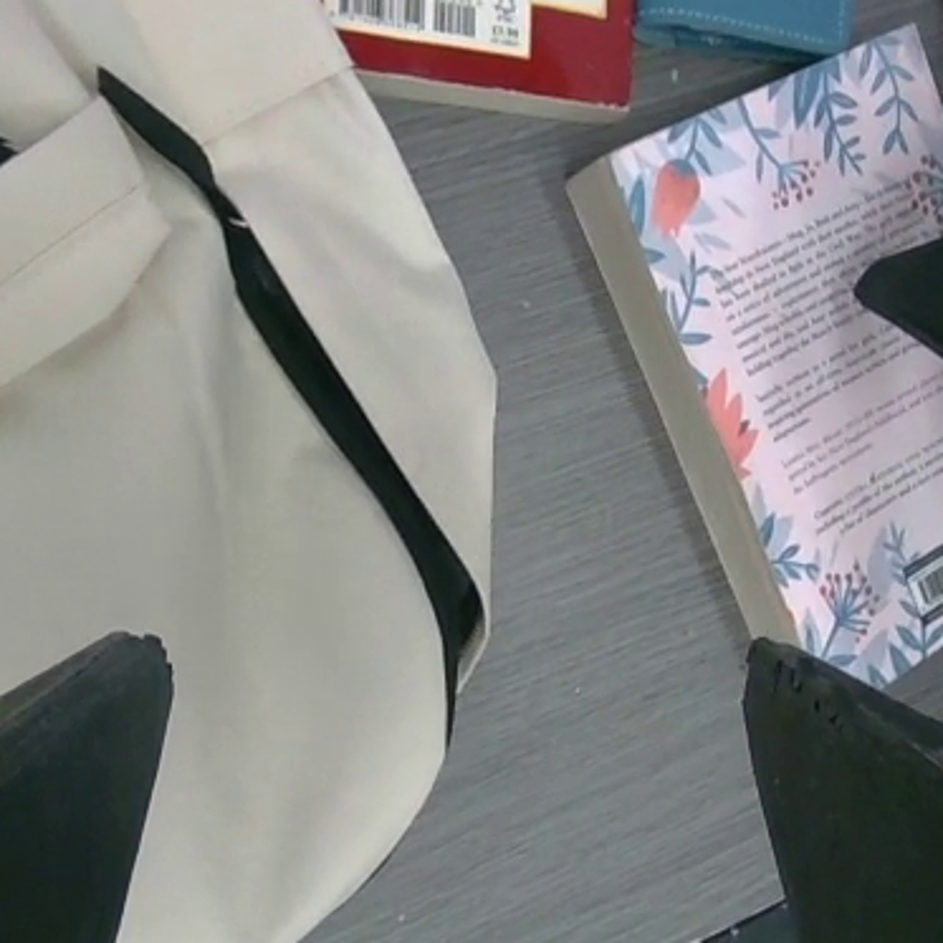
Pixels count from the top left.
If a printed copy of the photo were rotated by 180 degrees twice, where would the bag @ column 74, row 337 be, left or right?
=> left
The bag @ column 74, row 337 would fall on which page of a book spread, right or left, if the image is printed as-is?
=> left
